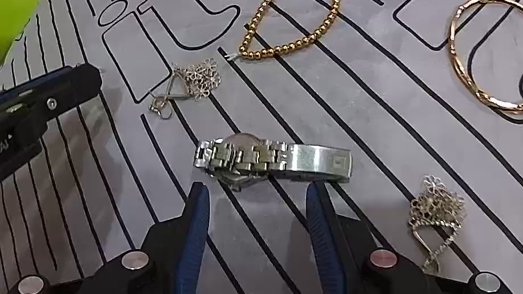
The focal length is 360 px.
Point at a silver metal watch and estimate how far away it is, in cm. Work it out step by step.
Pixel: (240, 161)
Edge pixels: (195, 165), (350, 151)
Span in pixels = √((350 − 195)² + (165 − 151)²) = 156 px
Physical span ≈ 6.5 cm
Depth = focal length × physical span / span in pixels = 360 × 6.5 / 156 = 15.0 cm
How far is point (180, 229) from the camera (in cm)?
9.3
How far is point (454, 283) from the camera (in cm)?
7.0
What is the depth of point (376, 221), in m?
0.121
